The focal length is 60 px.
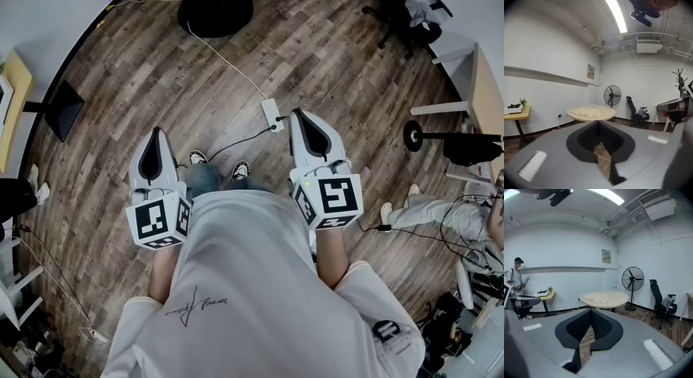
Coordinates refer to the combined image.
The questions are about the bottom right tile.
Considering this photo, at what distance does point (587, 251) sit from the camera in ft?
5.193

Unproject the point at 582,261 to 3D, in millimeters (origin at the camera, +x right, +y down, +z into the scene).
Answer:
(-468, -665, 1532)

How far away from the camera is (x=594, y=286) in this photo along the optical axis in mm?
1967

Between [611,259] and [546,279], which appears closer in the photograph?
[546,279]

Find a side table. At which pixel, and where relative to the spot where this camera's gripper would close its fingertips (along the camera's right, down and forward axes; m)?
(547, 296), offset (-1.052, 0.245, 0.798)

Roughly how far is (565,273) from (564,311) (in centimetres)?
120.5

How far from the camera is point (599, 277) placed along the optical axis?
2052 millimetres

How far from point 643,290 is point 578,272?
2191 millimetres

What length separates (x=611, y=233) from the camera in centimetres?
189.7

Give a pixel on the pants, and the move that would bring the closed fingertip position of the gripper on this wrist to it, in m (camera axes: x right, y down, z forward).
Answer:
[597, 297], offset (0.011, 0.197, 0.870)

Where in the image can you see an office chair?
[657, 296]

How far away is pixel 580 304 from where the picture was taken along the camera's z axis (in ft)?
5.681

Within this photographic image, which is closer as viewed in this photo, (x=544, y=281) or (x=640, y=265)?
(x=544, y=281)

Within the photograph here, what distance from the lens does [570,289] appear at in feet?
5.076

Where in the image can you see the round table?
(620, 297)

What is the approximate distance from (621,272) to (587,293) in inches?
67.30

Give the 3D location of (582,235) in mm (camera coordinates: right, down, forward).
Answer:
(-495, -1591, 1442)

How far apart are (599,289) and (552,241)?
219.9cm

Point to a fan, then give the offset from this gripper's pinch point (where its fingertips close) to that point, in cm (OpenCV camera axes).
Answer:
(632,279), offset (106.0, -16.2, 149.5)

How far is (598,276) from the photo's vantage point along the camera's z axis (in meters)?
2.017

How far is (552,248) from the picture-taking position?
1.045 m

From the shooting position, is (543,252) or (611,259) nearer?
(543,252)
